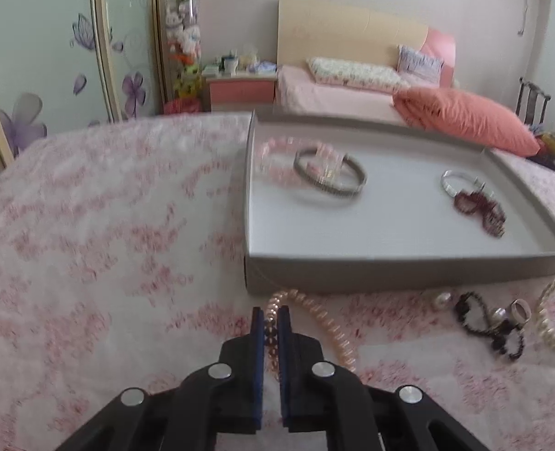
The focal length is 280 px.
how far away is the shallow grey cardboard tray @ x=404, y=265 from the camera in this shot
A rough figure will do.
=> 6 in
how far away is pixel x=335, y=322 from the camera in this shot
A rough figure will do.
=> 6 in
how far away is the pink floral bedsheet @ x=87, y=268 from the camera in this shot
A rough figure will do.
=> 7 in
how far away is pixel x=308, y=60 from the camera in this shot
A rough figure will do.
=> 70 in
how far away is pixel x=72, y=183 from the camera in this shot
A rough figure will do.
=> 10 in
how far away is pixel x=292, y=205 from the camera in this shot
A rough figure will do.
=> 9 in
